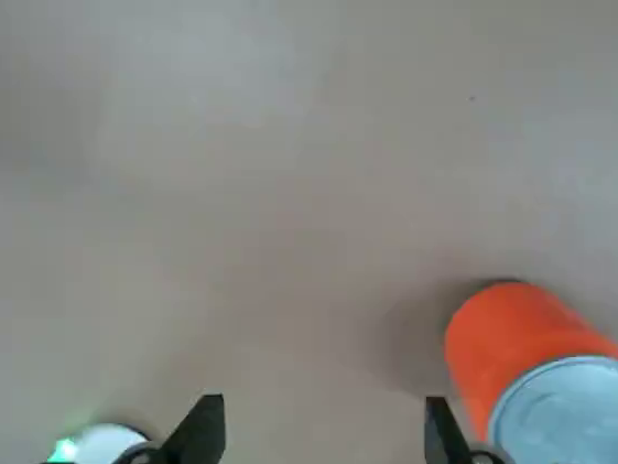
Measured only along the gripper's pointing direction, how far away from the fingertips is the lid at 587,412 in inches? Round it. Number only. 10
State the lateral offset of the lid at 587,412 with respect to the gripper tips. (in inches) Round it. right: 9
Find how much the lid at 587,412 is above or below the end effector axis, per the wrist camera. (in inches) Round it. down: 5
